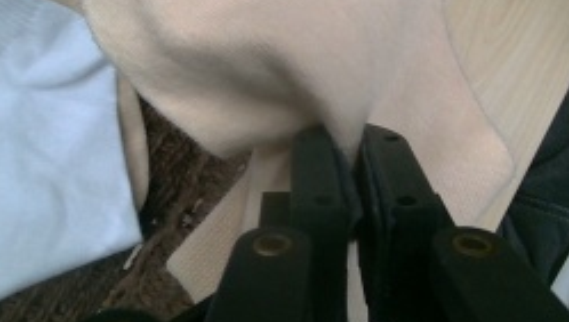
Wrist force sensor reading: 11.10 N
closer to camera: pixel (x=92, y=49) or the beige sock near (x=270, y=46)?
the beige sock near (x=270, y=46)

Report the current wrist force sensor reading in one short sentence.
The wrist force sensor reads 11.10 N.

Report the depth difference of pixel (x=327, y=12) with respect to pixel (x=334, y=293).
roughly 0.9 inches

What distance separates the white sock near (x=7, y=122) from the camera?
roughly 9.0 inches

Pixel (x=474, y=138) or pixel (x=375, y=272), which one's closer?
pixel (x=375, y=272)

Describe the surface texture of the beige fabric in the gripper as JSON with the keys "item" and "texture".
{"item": "beige fabric", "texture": "fine knit"}

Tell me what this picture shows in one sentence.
A black two-fingered gripper is pinching a beige knitted cloth item that looks like a sock, with a white piece of fabric to the left and dark brown and pale wood-like surfaces around them.

